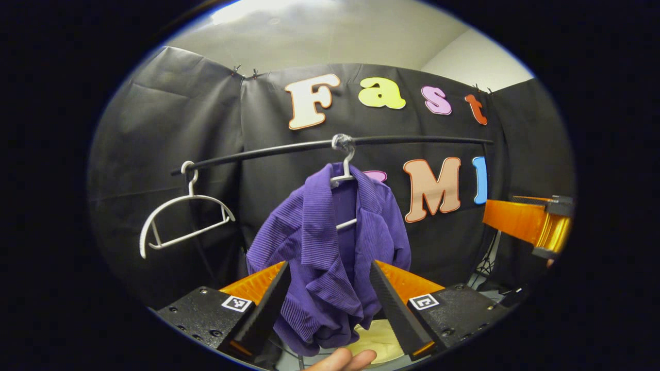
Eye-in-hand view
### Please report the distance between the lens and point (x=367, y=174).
Approx. 634 millimetres

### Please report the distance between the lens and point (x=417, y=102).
Approx. 642 millimetres

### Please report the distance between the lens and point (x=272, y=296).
Approx. 83 millimetres

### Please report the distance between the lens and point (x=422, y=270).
Approx. 593 millimetres

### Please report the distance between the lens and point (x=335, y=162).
Approx. 658 millimetres

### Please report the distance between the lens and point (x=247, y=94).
Approx. 695 millimetres

